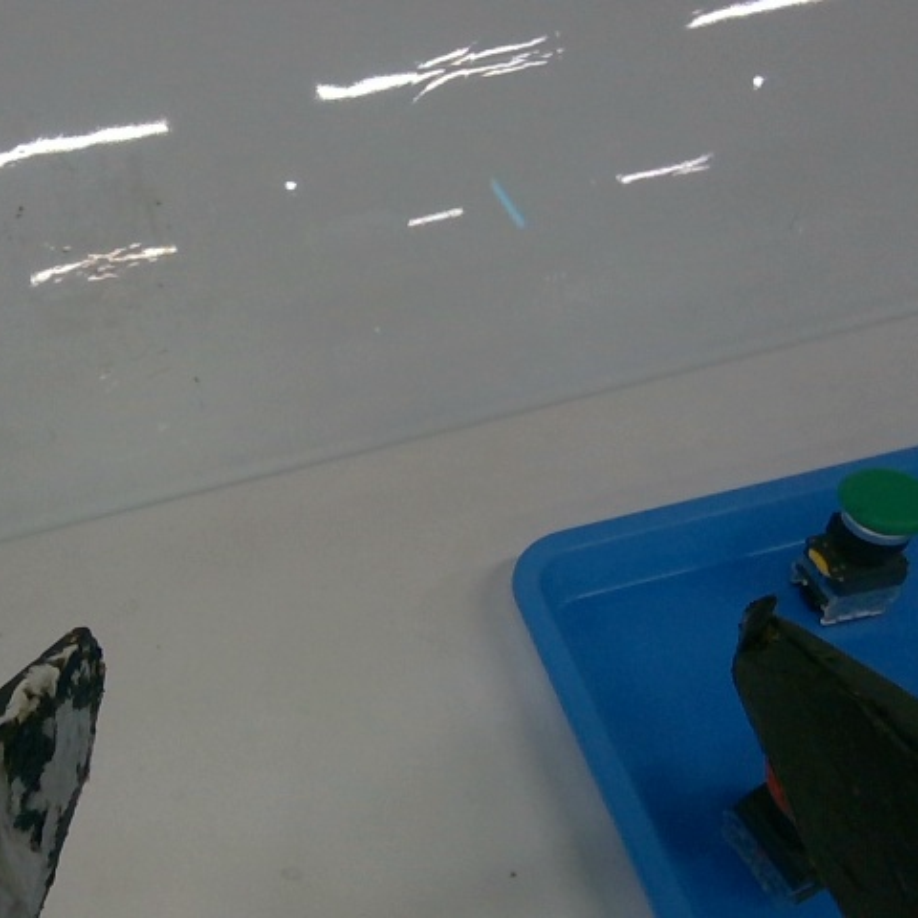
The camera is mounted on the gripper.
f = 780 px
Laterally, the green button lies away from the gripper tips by 8.6 inches right.
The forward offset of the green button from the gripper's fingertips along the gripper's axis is 8.0 inches.
